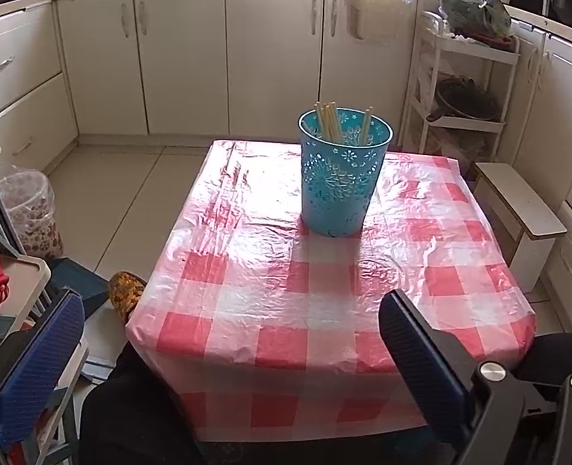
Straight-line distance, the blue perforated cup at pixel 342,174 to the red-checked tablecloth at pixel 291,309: 18.2 centimeters.
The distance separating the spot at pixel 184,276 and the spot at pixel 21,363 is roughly 40.1 centimeters.
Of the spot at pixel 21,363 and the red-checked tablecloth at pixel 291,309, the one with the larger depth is the red-checked tablecloth at pixel 291,309.
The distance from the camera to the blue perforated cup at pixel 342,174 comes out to 47.4 centimeters.
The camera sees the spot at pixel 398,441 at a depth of 64.7 centimeters.
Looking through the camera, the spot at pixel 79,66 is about 128.2 centimeters away.
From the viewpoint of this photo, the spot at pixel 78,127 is 148.1 centimeters away.
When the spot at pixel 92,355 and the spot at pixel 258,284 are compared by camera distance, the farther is the spot at pixel 92,355.
